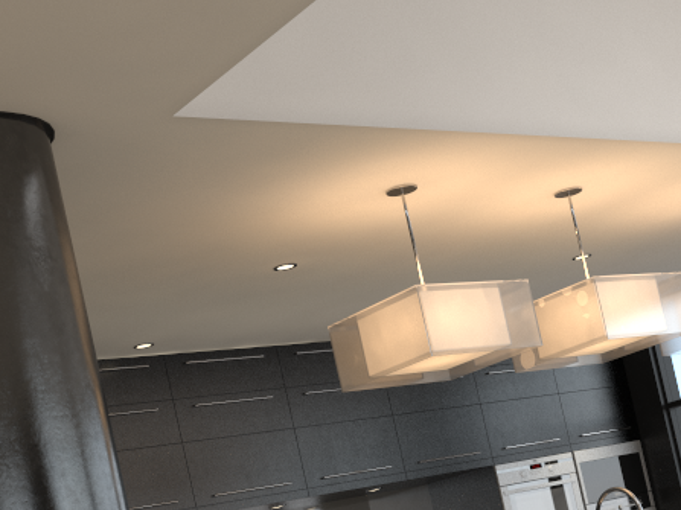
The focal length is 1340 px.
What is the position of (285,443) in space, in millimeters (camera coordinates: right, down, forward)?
(-312, 1050, 7538)

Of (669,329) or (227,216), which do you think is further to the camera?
(669,329)

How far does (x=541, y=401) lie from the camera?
878 cm

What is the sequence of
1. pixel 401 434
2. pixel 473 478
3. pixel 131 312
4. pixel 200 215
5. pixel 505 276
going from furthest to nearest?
pixel 473 478 → pixel 401 434 → pixel 505 276 → pixel 131 312 → pixel 200 215

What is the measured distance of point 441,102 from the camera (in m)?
4.60

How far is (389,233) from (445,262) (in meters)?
0.84

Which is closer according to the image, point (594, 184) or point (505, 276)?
point (594, 184)

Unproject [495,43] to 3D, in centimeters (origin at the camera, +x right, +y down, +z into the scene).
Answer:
(55, -73, 485)

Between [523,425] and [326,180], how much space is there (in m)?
4.18

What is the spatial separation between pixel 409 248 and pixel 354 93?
1809 mm

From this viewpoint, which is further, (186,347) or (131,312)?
(186,347)

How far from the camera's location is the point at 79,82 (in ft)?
11.8

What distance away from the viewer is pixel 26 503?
3403 mm

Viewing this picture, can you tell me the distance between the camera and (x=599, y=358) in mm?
5890

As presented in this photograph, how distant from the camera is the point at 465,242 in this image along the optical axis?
6.22 metres

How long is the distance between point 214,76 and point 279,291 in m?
2.75

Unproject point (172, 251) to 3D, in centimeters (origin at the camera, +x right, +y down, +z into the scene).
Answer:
(-64, 0, 536)

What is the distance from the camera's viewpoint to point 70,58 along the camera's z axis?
11.3 ft

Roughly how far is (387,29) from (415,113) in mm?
283

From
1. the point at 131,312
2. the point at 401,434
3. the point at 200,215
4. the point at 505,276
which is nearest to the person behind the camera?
the point at 200,215

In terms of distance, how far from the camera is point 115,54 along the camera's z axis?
348 cm

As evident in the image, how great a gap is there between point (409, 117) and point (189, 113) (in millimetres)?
815

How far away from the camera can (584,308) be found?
526 cm
